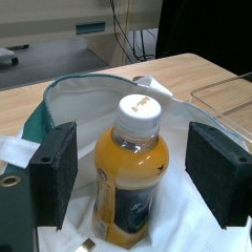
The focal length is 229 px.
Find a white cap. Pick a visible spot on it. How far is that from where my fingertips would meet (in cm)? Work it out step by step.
Where the fingertips would meet: pixel (127, 141), depth ≈ 11.4 cm
White cap: pixel (139, 115), depth ≈ 14.7 cm
Forward = object depth - fingertip depth = 14.7 - 11.4 = 3.3 cm
Right of the fingertips ≈ 1.0 cm
Down from the fingertips ≈ -1.5 cm
Total distance = √(forward² + right² + down²) = √(3.3² + 1.0² + (-1.5)²) = 3.8 cm
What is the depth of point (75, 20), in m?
1.422
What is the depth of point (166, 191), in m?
0.228
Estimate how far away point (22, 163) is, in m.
0.193
